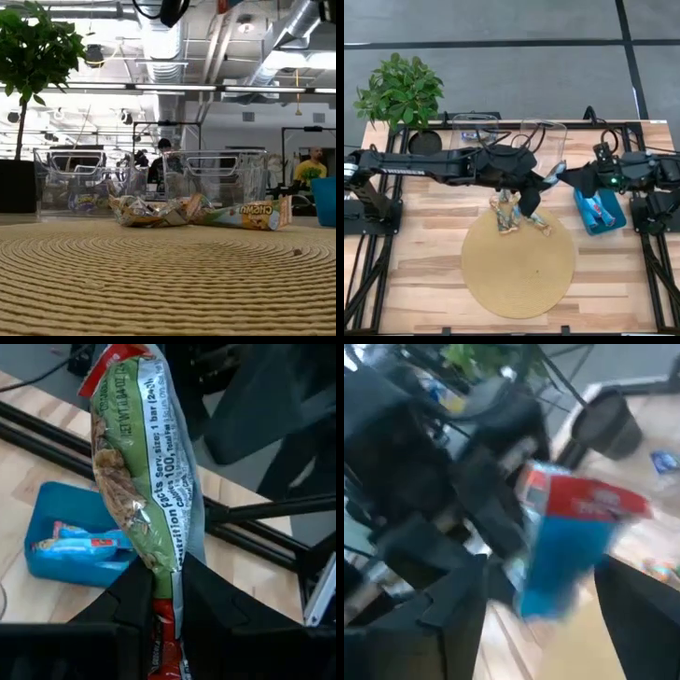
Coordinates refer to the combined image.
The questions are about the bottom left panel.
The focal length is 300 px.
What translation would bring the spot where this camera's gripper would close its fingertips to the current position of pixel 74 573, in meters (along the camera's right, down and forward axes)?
(-0.123, 0.060, 0.276)

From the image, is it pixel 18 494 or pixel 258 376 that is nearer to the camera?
pixel 258 376

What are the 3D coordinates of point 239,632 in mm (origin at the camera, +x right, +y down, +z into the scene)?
(13, 22, 56)

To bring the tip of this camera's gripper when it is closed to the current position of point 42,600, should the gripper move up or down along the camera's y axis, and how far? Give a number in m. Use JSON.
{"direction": "down", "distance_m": 0.095}

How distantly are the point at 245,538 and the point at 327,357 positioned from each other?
502mm

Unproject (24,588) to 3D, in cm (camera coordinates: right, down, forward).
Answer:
(-18.7, 9.9, 37.6)

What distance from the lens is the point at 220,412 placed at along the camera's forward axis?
3.58 inches

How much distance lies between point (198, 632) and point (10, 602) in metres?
0.359

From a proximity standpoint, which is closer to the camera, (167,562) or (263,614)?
(263,614)

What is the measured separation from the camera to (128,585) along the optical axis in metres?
0.077

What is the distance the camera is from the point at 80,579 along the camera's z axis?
15.71 inches

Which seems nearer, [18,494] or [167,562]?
[167,562]

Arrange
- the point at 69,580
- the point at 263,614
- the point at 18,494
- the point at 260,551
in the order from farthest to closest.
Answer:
the point at 260,551, the point at 18,494, the point at 69,580, the point at 263,614

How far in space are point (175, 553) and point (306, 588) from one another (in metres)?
0.585

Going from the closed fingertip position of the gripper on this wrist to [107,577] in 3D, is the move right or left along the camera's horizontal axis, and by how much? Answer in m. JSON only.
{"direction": "left", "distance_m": 0.080}

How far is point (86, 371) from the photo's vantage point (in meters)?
2.023

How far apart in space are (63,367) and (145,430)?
239.7 centimetres

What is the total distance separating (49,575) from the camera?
0.387 metres

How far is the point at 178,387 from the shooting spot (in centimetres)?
15.4

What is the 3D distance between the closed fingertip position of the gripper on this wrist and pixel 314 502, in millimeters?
451

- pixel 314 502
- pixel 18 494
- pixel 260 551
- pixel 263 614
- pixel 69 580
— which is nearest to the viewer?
pixel 263 614

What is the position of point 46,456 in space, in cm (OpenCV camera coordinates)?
(-21.9, -10.0, 52.6)

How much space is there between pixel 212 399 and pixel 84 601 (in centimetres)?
32.5

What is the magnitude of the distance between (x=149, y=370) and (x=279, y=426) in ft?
0.149

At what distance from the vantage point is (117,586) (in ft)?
0.250

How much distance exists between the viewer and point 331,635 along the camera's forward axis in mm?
37

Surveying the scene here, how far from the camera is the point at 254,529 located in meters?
0.623
